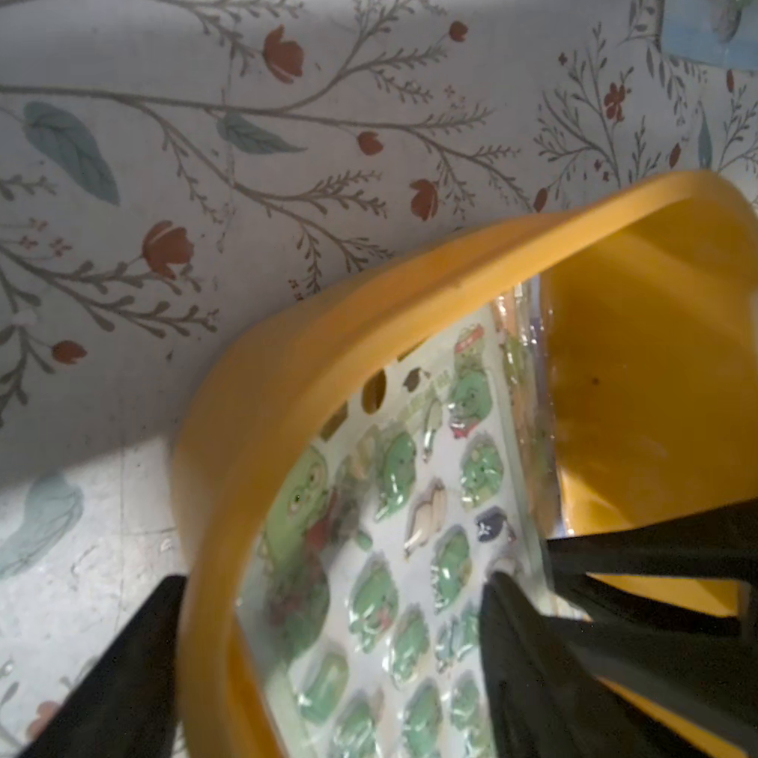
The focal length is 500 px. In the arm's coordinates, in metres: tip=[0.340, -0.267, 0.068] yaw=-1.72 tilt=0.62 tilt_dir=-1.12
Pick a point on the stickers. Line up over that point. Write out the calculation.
Stickers: at (393, 567)
Going straight down, the gripper lands at: (309, 571)
Gap right in the picture ≈ 0.024 m
Gap up in the picture ≈ -0.009 m
Picture right, in the arm's axes = (cos(yaw), sin(yaw)) = (cos(-1.72), sin(-1.72)) = (-0.149, -0.989)
Picture up, in the arm's axes = (-sin(yaw), cos(yaw)) = (0.989, -0.149)
Move = gap right × picture right + gap up × picture up = 0.024 × (-0.149, -0.989) + (-0.009) × (0.989, -0.149) = (-0.012, -0.022) m
Target = tip + move = (0.340, -0.267) + (-0.012, -0.022) = (0.328, -0.289) m
Length of the move = √((-0.012)² + (-0.022)²) = 0.025 m
Already lined up (within 0.02 m)? 0.025 ≥ 0.02, so no
